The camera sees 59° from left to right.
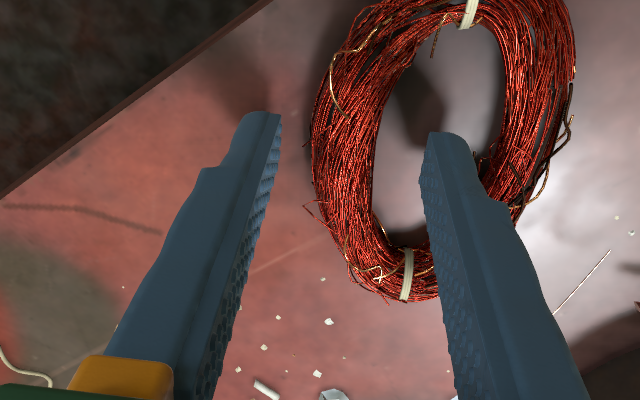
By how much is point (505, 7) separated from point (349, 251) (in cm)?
8.5

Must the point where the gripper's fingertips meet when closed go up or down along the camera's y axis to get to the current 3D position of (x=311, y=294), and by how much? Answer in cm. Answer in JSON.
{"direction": "down", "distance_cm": 5.1}

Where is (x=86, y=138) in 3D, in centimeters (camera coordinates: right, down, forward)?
(-7.6, -2.0, 18.2)

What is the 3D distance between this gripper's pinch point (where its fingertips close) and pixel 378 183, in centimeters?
2.1

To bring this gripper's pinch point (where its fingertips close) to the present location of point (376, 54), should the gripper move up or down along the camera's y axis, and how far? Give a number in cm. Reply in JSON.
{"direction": "up", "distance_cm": 2.3}

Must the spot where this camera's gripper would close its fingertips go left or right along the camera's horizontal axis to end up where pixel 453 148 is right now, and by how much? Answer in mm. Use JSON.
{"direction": "right", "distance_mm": 27}

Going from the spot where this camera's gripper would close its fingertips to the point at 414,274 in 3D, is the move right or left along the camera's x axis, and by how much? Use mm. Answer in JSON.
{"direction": "right", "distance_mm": 21}

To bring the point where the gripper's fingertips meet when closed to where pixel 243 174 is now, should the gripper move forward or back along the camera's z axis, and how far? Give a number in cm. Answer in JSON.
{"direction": "back", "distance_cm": 3.9}

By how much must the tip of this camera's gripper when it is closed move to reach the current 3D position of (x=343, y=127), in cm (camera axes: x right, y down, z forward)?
(-0.3, -0.5, -0.8)

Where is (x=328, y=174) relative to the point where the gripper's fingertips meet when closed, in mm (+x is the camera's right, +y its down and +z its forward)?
(-7, 8, 0)

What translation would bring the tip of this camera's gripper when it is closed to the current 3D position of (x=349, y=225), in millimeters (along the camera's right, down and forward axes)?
(0, 23, 9)

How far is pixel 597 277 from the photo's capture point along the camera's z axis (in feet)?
0.646

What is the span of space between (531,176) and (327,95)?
65 millimetres

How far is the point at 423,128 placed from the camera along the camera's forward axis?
0.567 feet

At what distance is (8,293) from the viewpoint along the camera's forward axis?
21.9cm

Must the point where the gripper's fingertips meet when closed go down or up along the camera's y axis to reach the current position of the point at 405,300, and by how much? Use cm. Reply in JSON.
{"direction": "down", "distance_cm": 5.0}

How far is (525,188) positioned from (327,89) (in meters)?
0.067

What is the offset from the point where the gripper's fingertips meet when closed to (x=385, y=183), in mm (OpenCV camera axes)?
(12, 10, 16)

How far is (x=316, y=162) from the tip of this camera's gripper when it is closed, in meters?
0.012

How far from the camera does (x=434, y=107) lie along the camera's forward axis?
16.9 cm
